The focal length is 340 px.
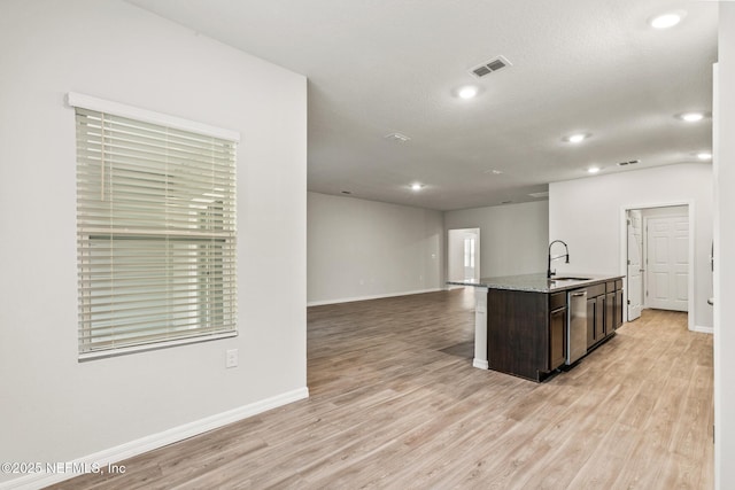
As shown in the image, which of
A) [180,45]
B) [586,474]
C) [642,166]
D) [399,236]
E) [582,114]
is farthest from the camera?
[399,236]

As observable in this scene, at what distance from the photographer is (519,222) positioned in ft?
31.0

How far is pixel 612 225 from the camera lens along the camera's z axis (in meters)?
6.02

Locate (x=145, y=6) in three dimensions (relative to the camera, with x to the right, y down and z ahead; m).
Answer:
(-1.32, -1.42, 2.03)

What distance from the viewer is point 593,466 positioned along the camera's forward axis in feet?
6.38

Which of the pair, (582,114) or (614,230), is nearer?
(582,114)

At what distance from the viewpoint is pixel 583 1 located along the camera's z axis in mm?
1960

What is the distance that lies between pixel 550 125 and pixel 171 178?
3784 mm

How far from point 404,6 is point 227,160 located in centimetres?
150

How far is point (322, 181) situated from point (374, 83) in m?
3.97

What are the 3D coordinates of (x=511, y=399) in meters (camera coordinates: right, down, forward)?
(1.17, 1.26, 2.79)

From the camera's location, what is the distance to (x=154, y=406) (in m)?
2.09

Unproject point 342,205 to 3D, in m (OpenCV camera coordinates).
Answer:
(-0.61, -0.97, 8.52)

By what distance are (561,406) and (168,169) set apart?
331cm

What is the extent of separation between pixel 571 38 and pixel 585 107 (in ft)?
4.28

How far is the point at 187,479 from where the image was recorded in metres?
1.81

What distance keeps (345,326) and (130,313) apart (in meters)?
3.87

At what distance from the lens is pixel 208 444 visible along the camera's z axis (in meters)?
2.13

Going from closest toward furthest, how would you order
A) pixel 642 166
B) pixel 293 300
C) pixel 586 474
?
1. pixel 586 474
2. pixel 293 300
3. pixel 642 166

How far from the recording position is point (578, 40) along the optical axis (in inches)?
90.9

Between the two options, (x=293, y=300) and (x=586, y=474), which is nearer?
(x=586, y=474)

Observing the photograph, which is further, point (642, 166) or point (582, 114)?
point (642, 166)

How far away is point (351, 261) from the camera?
8.67 metres
